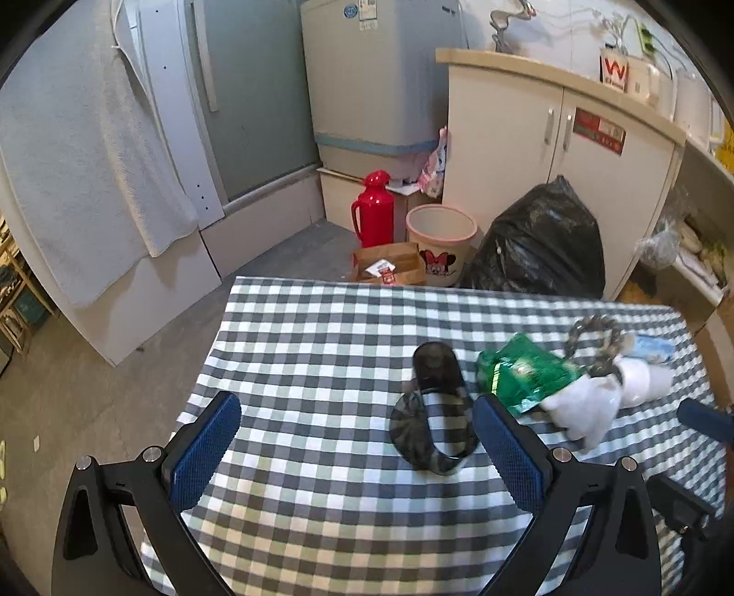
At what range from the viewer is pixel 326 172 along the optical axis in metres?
1.091

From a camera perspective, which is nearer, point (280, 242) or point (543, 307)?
point (543, 307)

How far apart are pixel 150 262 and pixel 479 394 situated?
1.034 m

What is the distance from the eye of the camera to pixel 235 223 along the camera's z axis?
3.348 feet

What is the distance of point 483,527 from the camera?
0.399 feet

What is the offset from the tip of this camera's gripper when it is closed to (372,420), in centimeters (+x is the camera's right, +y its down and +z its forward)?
(1.1, 3.6, 5.0)

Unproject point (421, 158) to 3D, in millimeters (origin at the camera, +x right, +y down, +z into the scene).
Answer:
(227, -539, 854)

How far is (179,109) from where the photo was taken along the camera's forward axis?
59.4 cm

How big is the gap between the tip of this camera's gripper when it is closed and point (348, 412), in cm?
6.3

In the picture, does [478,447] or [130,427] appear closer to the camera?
[478,447]

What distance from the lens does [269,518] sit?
136mm

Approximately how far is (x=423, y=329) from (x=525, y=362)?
0.086 meters

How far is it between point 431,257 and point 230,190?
2.585 feet

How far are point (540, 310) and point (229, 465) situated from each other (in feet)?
0.962

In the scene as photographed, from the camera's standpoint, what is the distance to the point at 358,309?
0.774 ft

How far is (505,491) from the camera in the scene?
5.28 inches

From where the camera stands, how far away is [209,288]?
1.051 m

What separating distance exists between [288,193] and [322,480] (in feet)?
3.885

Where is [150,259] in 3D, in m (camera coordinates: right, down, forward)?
(-0.715, -0.193, 0.780)

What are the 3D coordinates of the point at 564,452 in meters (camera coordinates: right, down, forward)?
(0.065, 0.043, 0.062)

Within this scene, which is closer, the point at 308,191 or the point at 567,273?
the point at 567,273

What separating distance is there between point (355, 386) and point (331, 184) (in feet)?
3.680

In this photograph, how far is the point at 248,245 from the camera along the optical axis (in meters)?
1.118

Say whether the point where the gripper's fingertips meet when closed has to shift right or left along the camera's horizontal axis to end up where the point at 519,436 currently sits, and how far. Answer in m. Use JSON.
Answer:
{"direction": "right", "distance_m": 0.053}

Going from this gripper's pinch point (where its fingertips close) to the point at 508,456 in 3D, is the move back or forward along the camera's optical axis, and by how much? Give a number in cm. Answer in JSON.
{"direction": "back", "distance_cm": 5.5}

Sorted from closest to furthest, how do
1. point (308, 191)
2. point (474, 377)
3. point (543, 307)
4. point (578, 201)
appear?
point (474, 377) → point (543, 307) → point (578, 201) → point (308, 191)

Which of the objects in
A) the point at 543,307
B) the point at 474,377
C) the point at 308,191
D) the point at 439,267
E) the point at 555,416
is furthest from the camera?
the point at 308,191
